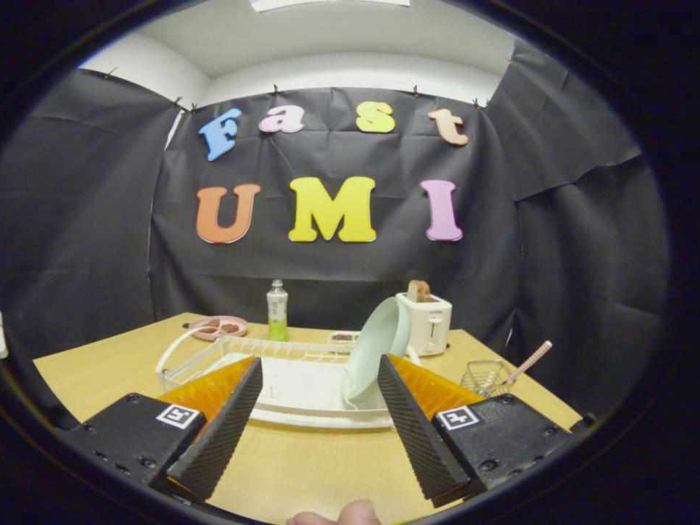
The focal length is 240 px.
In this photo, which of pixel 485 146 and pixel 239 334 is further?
pixel 485 146

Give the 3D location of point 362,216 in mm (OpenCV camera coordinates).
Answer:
(53, -209, 913)

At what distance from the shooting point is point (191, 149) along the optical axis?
845 mm

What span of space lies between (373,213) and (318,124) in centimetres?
56.2

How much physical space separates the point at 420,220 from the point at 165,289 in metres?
1.177

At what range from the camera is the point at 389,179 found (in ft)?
3.004

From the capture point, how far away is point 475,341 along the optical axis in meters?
0.640

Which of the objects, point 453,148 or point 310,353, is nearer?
point 310,353

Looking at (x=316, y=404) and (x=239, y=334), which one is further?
(x=239, y=334)

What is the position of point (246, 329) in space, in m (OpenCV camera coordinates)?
(-0.321, 0.241, 0.660)

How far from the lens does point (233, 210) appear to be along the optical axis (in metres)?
0.877

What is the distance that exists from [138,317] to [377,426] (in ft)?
3.508

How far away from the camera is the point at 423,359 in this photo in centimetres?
53.5

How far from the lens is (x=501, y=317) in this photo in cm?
90.3

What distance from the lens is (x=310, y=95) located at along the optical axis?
90.0 centimetres

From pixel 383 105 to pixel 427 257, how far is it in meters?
0.888

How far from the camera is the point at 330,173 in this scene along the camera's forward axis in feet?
2.967
